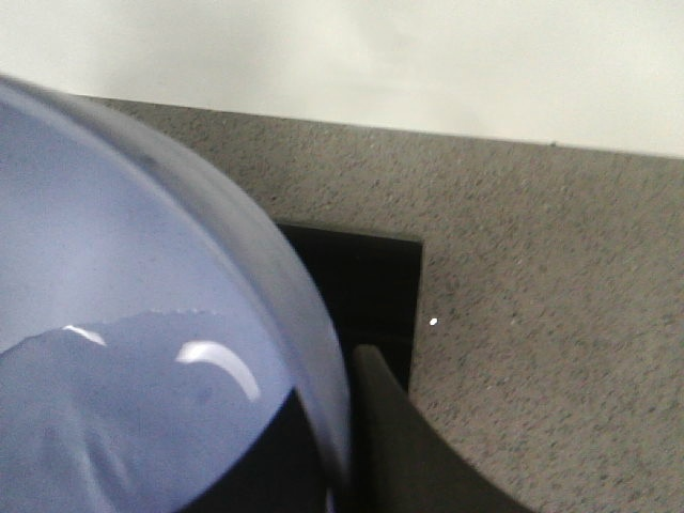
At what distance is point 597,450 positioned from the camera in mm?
342

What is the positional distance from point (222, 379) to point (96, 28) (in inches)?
13.61

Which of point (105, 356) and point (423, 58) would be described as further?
point (423, 58)

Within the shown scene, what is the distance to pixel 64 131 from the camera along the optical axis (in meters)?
0.126

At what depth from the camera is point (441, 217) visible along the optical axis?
423 millimetres

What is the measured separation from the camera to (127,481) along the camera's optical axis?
150 mm

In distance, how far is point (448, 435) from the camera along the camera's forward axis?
349 mm

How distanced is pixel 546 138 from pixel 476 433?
10.31 inches

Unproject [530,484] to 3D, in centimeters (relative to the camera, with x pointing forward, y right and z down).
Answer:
(33.3, 11.6, 15.1)

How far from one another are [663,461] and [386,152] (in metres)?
0.299

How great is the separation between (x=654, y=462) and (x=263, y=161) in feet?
1.178

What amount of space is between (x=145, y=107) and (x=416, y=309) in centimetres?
30.0

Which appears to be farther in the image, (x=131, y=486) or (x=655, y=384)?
(x=655, y=384)

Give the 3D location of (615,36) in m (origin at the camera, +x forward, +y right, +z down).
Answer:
(0.358, 0.182, -0.141)

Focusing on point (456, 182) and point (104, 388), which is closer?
point (104, 388)

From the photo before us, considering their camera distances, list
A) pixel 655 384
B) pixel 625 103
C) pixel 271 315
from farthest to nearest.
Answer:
pixel 625 103 → pixel 655 384 → pixel 271 315

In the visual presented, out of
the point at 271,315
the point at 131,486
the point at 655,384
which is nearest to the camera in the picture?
the point at 271,315

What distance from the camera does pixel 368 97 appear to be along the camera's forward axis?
1.416 feet

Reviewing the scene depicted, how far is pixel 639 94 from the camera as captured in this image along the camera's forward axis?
40.7 cm

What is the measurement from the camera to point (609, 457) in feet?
1.117

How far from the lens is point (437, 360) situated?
37.3 cm

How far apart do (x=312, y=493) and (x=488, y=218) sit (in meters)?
0.380

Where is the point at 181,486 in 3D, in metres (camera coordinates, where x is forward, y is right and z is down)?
(0.145, -0.045, 0.067)
